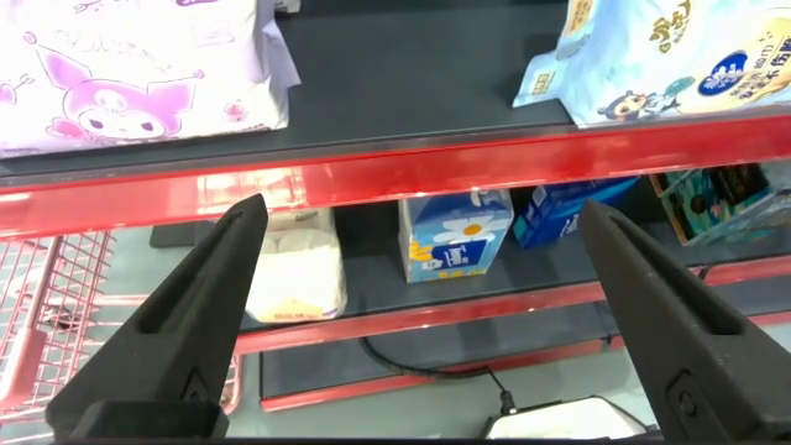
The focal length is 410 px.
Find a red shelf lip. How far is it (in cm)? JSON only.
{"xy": [408, 179], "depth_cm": 30.2}
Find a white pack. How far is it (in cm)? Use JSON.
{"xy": [297, 272], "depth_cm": 54.6}
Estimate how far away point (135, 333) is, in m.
0.073
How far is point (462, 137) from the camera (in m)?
0.296
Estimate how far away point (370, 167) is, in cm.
29.5
